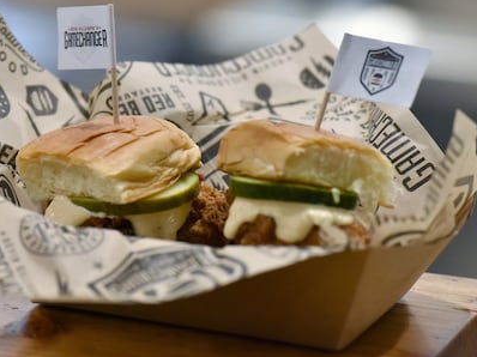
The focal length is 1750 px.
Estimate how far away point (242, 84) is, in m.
0.795
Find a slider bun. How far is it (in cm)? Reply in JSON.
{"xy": [107, 159], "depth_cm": 66.9}
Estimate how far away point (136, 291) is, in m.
0.599
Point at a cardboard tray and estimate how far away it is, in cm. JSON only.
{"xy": [303, 297], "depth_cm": 62.8}
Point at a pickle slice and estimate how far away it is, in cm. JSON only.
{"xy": [148, 203], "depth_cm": 66.6}
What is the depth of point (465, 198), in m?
0.658
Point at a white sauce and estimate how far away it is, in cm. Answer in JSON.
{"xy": [138, 222], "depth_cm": 67.2}
